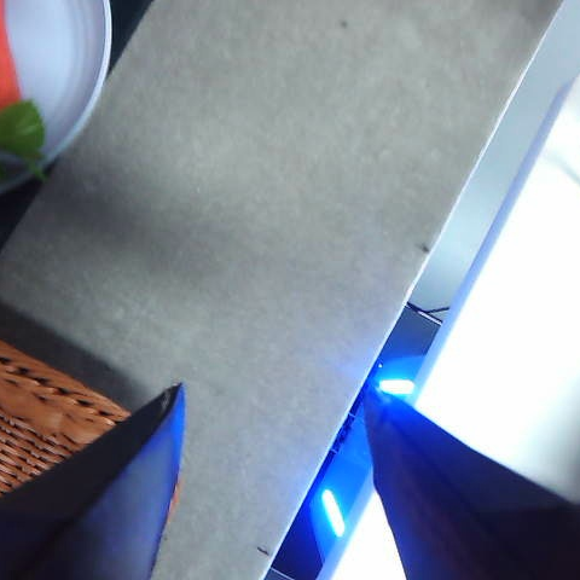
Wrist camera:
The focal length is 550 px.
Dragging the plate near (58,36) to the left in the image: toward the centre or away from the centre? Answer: away from the centre
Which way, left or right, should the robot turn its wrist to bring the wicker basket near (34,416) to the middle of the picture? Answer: left
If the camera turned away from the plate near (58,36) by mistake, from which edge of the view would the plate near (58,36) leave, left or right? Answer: left
